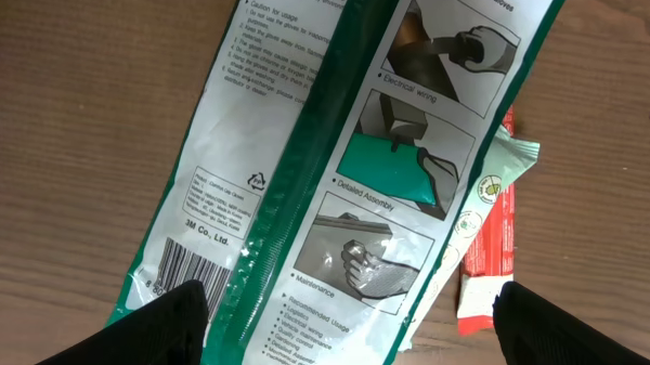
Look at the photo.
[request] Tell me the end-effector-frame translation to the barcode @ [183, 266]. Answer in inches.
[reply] It's 3.0 inches to the left, 1.5 inches down and 2.3 inches forward.
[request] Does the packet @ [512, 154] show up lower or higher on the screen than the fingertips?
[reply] In the image, the packet @ [512, 154] appears higher than the fingertips.
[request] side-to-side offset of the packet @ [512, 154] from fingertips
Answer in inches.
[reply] 3.0 inches to the right, more or less.
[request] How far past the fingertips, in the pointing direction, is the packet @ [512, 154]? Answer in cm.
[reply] Around 8.0 centimeters forward.
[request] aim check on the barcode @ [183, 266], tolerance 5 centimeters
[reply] no
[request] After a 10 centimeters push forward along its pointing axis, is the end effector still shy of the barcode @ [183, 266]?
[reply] no
